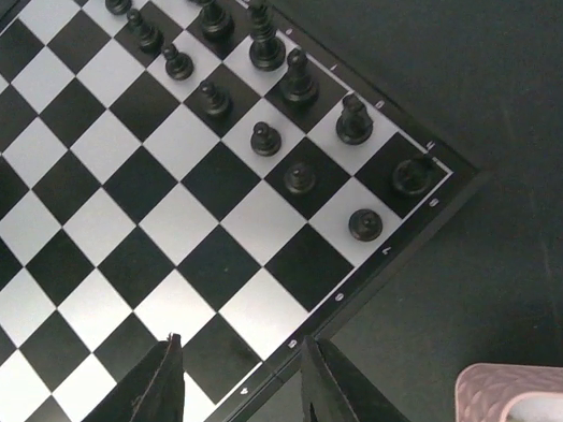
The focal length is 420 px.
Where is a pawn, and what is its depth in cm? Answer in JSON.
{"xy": [177, 63], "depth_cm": 22.7}
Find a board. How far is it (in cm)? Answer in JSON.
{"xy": [80, 219], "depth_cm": 23.3}
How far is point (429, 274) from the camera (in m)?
0.208
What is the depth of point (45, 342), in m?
0.226
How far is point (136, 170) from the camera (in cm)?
23.0
